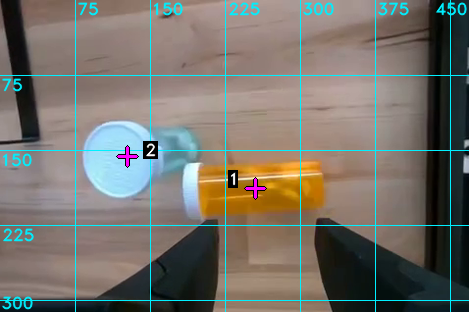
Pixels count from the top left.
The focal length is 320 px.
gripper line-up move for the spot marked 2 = left 2 inches and up 1 inch
